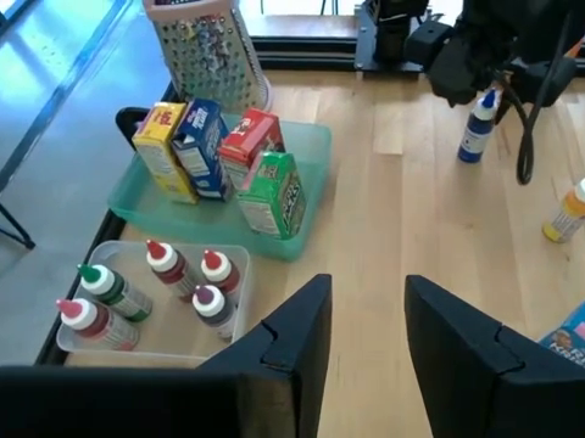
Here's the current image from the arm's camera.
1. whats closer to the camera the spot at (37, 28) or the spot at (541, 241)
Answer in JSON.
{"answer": "spot at (541, 241)"}
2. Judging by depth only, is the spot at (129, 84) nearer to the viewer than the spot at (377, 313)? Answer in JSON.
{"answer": false}
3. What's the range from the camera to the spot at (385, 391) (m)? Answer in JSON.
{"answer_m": 0.407}
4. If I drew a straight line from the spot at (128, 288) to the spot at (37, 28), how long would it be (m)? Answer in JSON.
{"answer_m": 2.824}
